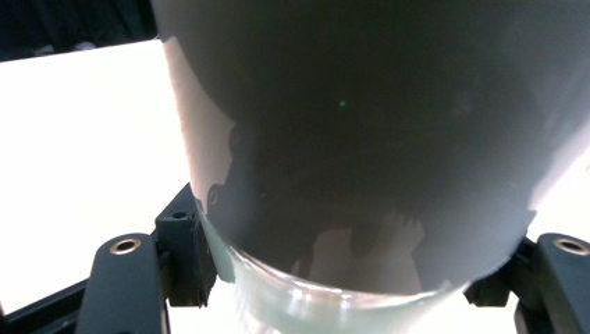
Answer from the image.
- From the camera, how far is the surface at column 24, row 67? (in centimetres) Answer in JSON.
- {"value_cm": 30.9}
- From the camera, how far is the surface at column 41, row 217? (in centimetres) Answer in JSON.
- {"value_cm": 18.3}
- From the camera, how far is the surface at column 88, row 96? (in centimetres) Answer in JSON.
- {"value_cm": 27.7}
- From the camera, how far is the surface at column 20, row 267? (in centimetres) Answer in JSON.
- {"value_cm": 16.1}
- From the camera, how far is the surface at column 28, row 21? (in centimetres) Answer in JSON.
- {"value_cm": 152.9}
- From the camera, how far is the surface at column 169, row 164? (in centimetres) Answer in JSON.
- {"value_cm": 21.9}
